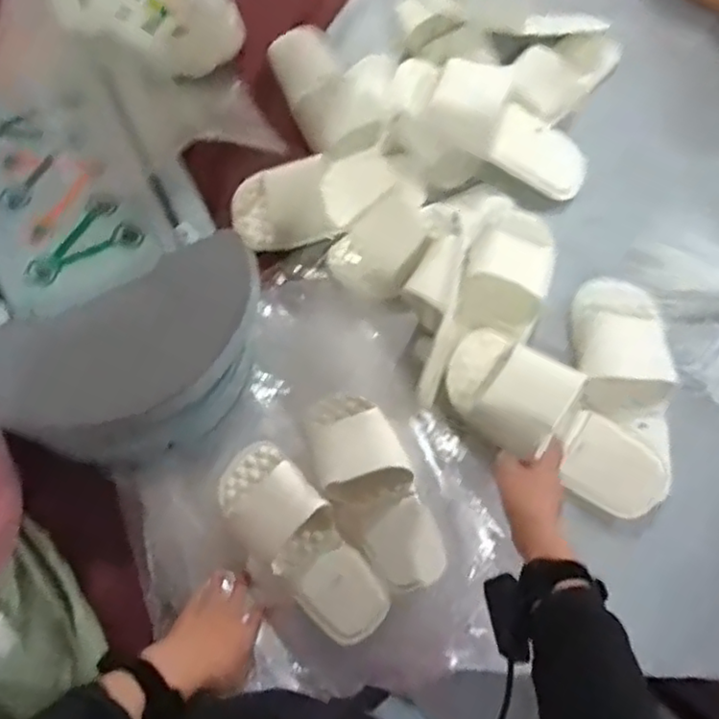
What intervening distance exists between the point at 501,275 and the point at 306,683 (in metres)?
0.509

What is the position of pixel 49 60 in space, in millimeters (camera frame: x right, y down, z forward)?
(-398, -380, 813)

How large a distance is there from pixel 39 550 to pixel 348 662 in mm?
345

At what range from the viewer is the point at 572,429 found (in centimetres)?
73.0

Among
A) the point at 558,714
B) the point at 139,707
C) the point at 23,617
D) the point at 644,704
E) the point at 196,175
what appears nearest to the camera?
the point at 644,704

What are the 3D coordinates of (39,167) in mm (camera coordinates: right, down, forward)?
(-386, -230, 758)

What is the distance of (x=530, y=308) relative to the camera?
78.2cm

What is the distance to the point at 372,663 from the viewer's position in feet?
2.146

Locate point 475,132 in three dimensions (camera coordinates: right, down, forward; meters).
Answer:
(0.139, -0.276, 0.806)

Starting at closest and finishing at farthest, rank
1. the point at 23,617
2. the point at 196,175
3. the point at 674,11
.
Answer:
the point at 23,617 < the point at 196,175 < the point at 674,11

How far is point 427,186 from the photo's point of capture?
2.741 ft

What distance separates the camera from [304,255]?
0.785m

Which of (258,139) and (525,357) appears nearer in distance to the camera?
(525,357)

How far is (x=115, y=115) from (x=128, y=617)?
590 mm

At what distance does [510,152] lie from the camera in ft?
2.671

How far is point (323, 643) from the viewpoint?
0.667 metres

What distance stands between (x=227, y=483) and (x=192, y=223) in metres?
0.295

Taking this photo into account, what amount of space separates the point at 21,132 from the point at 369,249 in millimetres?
444

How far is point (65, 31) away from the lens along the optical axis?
2.656 feet

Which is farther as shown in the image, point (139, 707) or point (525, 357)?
point (525, 357)

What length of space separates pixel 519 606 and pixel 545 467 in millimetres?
149

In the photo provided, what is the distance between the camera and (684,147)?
0.971m

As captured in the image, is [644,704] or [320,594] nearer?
[644,704]
